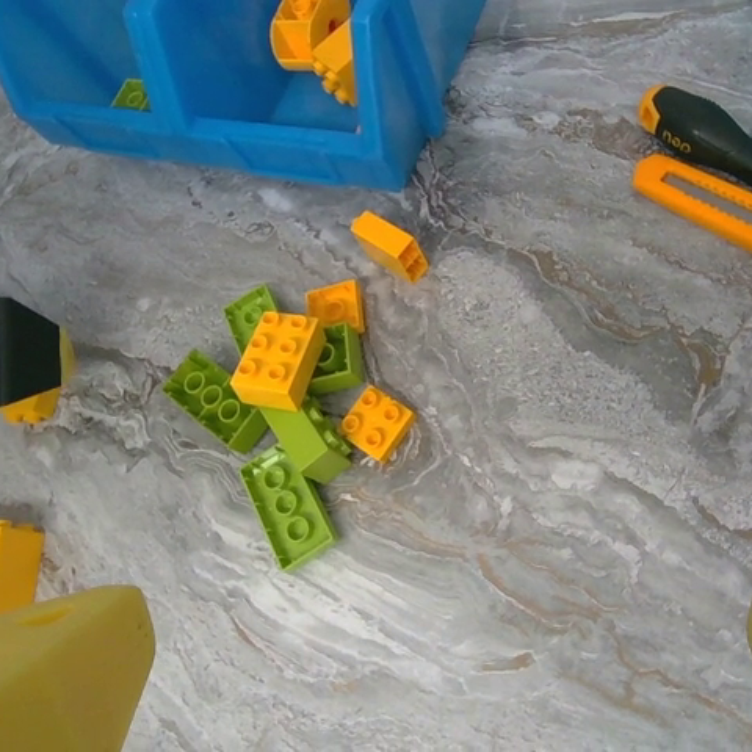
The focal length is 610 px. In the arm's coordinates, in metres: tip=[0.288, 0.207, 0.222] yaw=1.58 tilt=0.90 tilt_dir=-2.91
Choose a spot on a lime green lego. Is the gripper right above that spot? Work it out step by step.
Lime green lego: at (301, 531)
Going straight down, the gripper lands at: (575, 634)
Gap right in the image: about -0.134 m
Gap up in the image: about 0.052 m
Image right, in the arm's axes = (cos(yaw), sin(yaw)) = (cos(1.58), sin(1.58)) = (-0.009, 1.000)
Image up, in the arm's axes = (-sin(yaw), cos(yaw)) = (-1.000, -0.009)
Move = gap right * image right + gap up * image up = -0.134 * (-0.009, 1.000) + 0.052 * (-1.000, -0.009) = (-0.051, -0.134) m
New position = tip + move = (0.288, 0.207) + (-0.051, -0.134) = (0.237, 0.073) m
Distance to move = sqrt((-0.051)^2 + (-0.134)^2) = 0.143 m
Lined up (within 0.02 m)? 0.143 >= 0.02, so no
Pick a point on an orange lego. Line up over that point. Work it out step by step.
Orange lego: at (282, 351)
Going straight down, the gripper lands at: (575, 634)
Gap right in the image: about -0.127 m
Gap up in the image: about 0.134 m
Image right, in the arm's axes = (cos(yaw), sin(yaw)) = (cos(1.58), sin(1.58)) = (-0.009, 1.000)
Image up, in the arm's axes = (-sin(yaw), cos(yaw)) = (-1.000, -0.009)
Move = gap right * image right + gap up * image up = -0.127 * (-0.009, 1.000) + 0.134 * (-1.000, -0.009) = (-0.133, -0.128) m
New position = tip + move = (0.288, 0.207) + (-0.133, -0.128) = (0.155, 0.079) m
Distance to move = sqrt((-0.133)^2 + (-0.128)^2) = 0.185 m
Lined up already (within 0.02 m)? 0.185 >= 0.02, so no
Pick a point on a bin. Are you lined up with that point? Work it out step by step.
Bin: at (227, 108)
Going straight down, the gripper lands at: (575, 634)
Gap right in the image: about -0.190 m
Gap up in the image: about 0.327 m
Image right, in the arm's axes = (cos(yaw), sin(yaw)) = (cos(1.58), sin(1.58)) = (-0.009, 1.000)
Image up, in the arm's axes = (-sin(yaw), cos(yaw)) = (-1.000, -0.009)
Move = gap right * image right + gap up * image up = -0.190 * (-0.009, 1.000) + 0.327 * (-1.000, -0.009) = (-0.325, -0.193) m
New position = tip + move = (0.288, 0.207) + (-0.325, -0.193) = (-0.037, 0.014) m
Distance to move = sqrt((-0.325)^2 + (-0.193)^2) = 0.378 m
Lined up (within 0.02 m)? 0.378 >= 0.02, so no
